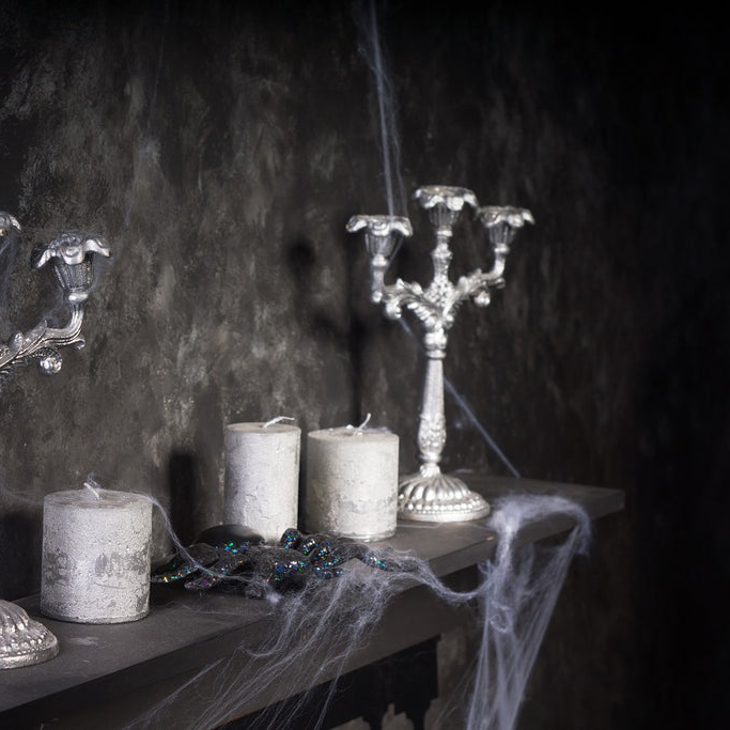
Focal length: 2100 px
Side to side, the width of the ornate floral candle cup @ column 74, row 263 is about 4.8 cm.
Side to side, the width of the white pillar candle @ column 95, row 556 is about 7.0 cm.
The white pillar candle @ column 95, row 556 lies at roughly 136.1 cm from the camera.
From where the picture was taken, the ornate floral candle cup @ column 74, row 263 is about 132.8 cm away.
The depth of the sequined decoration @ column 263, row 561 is 146.8 cm.
